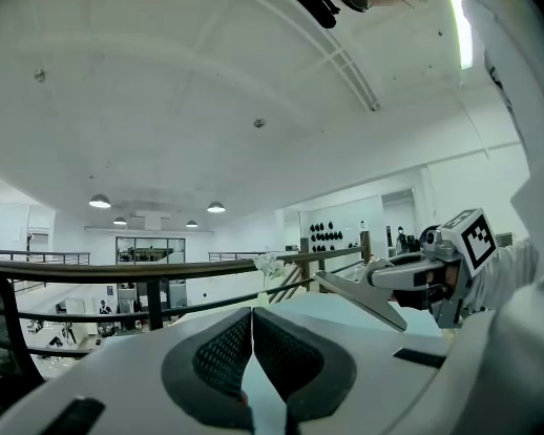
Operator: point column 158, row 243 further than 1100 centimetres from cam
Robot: No
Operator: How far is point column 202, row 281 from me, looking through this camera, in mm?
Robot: Depth: 5429 millimetres.
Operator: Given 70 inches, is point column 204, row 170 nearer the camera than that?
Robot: No
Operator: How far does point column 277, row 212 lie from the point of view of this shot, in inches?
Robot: It's about 173.0 inches away.
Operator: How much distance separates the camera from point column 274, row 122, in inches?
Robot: It's about 115.7 inches away.
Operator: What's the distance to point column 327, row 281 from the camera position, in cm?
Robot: Estimated at 22.2 centimetres.
